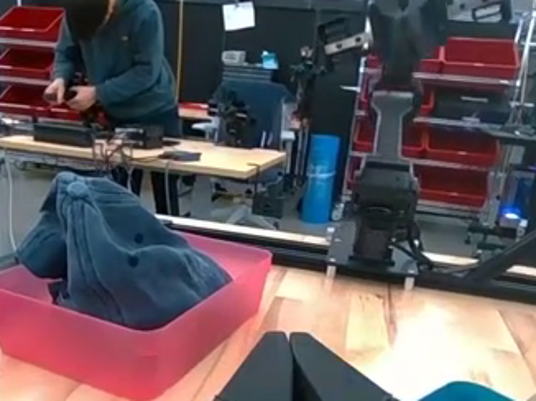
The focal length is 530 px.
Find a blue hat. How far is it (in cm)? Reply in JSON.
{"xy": [132, 270], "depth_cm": 44.0}
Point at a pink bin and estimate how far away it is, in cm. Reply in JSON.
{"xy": [129, 362], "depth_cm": 42.3}
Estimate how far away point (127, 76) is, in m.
2.586
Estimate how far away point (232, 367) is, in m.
0.502
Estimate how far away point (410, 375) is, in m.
0.515
